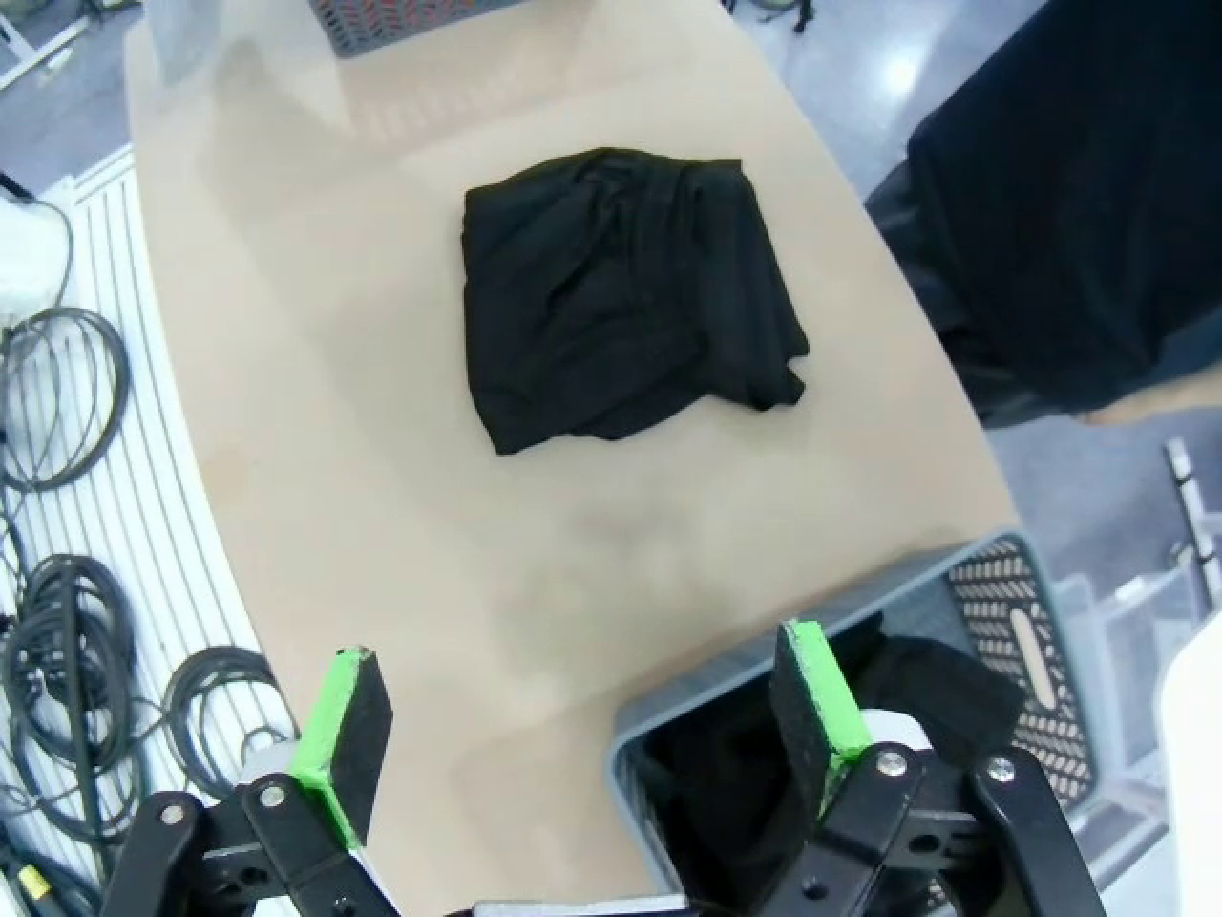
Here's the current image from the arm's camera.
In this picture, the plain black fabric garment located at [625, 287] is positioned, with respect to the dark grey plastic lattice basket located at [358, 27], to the right.
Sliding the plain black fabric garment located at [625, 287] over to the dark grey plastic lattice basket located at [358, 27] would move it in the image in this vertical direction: up.
